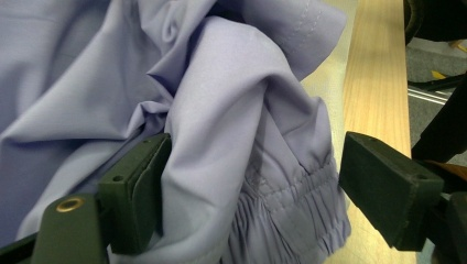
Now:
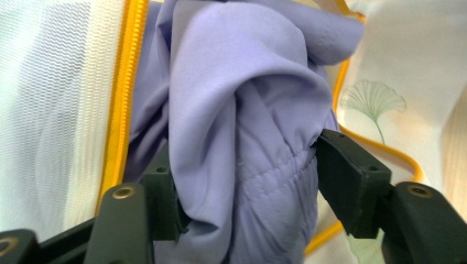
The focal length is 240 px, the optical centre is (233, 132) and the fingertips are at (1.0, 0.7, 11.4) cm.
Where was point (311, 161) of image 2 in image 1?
[160, 87]
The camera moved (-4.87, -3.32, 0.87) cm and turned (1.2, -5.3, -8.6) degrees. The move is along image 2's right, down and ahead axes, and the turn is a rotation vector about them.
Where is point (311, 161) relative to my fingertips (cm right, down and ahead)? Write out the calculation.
Match in image 1: (160, 87)
Lens distortion: small
Corrected for the turn = (160, 87) rotated by (-1.2, 5.3, 8.6) degrees = (191, 85)
Shift in x = 191 − 311 = -120 px
Pixels from centre = 191 − 233 = -42 px
Depth = (focal length × move right − pixels from centre × move ahead) / shift = (240 × (-4.87) − (-42) × 0.87) / (-120) = (-1168.8 − (-36.54)) / (-120) = -1132.26 / (-120) = 9.4 cm
Right of the camera = (x − centre x) × depth / focal length = (311 − 233) × 9.4 / 240 = 3.1 cm
Down from the camera = (y − centre y) × depth / focal length = (161 − 132) × 9.4 / 240 = 1.1 cm
From the fingertips = (right, down, depth) − fingertips = (3.1, 1.1, 9.4) − (1.0, 0.7, 11.4) = (2.1, 0.4, -2.0) cm
Between the fingers? maybe
